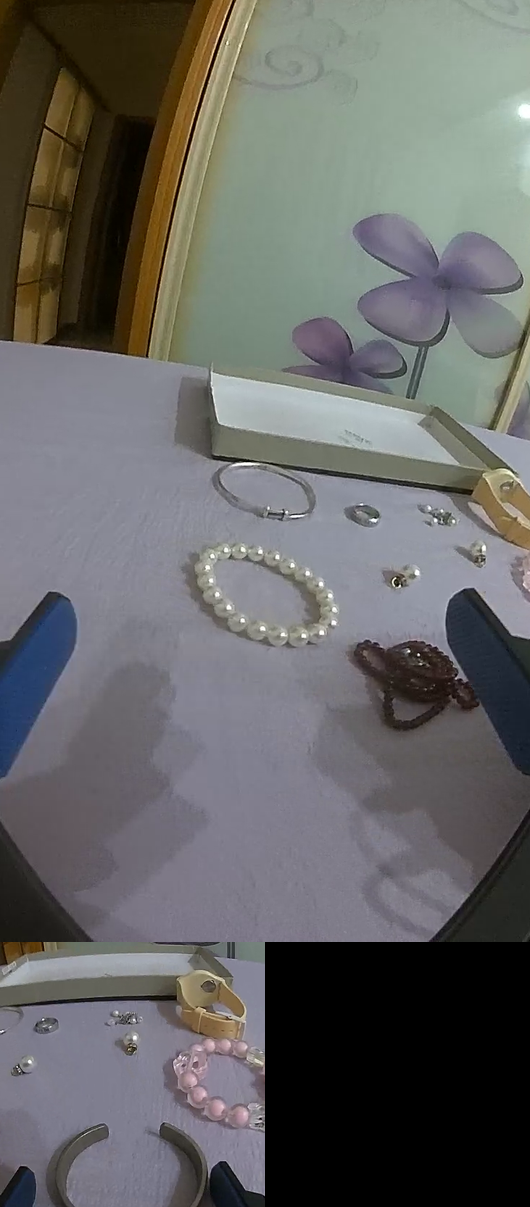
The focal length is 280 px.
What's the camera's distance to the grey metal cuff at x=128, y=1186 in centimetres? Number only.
11.9
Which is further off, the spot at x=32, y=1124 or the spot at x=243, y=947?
spot at x=243, y=947
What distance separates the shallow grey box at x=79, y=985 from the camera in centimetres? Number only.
28.2
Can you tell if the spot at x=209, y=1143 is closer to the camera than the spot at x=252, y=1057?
yes
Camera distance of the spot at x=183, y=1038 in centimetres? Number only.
22.5
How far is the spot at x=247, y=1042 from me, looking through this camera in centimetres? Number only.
22.0
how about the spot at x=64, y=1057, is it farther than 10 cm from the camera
yes
